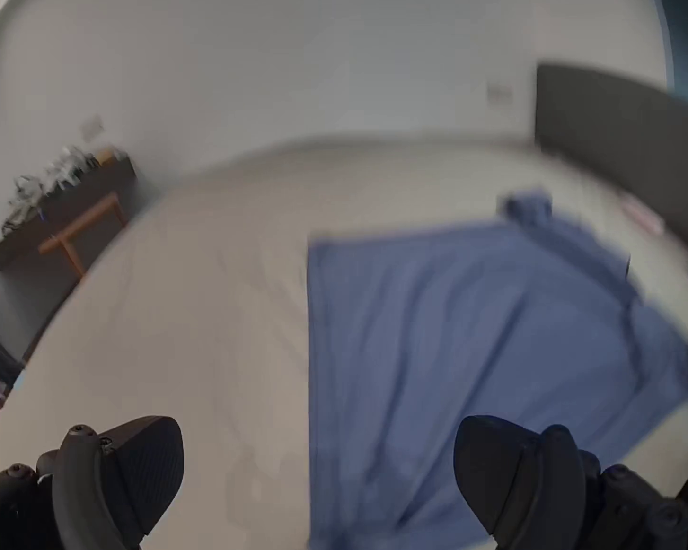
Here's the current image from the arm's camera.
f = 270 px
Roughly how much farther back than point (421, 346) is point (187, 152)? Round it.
About 0.80 m.

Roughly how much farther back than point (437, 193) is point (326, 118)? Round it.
About 0.45 m.

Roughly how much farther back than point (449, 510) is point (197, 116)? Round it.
About 0.86 m.

